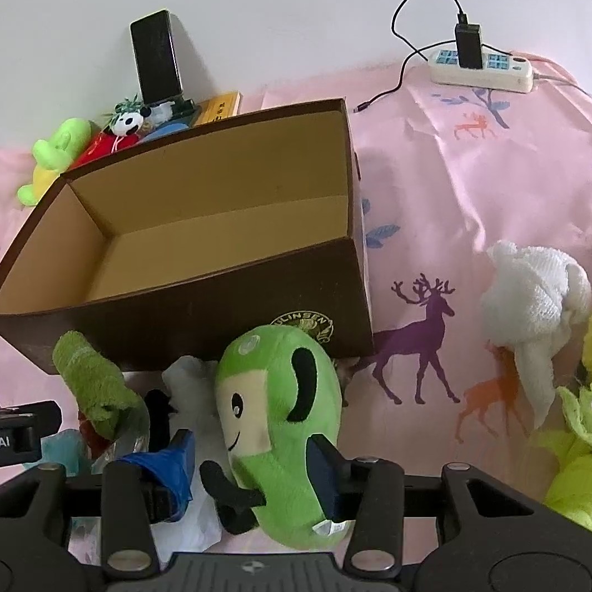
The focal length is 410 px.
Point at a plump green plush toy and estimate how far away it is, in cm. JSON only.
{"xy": [283, 415], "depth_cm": 20.7}
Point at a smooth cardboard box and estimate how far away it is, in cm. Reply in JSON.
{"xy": [200, 332], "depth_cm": 27.1}
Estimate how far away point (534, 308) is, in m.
0.21
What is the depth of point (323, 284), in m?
0.23
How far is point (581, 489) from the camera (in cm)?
15.5
